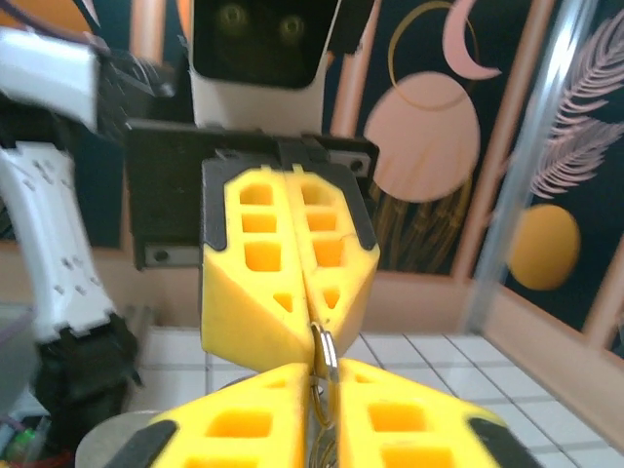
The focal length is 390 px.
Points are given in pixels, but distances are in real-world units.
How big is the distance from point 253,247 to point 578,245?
799mm

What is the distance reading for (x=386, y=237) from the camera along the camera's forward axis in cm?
81.7

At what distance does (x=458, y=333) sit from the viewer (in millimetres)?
934

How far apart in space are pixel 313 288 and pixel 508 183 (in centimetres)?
86.9

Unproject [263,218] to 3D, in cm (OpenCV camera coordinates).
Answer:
(-1.4, -0.6, 11.1)

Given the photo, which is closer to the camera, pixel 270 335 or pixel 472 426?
pixel 472 426

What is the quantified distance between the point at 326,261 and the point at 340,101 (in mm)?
648

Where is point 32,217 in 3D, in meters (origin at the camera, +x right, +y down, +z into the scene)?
(-0.277, -0.020, 0.379)

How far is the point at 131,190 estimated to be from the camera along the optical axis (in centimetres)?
13.6

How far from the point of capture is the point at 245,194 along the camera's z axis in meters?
0.117

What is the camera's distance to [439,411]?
0.215ft

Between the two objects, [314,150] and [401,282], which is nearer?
[314,150]

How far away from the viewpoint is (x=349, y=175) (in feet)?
0.437

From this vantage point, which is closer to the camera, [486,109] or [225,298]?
[225,298]

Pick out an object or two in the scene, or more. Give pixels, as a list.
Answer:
- keys (319,444)

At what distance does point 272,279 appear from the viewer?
3.79 inches

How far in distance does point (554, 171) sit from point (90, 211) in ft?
2.905

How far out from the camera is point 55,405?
37.2 centimetres
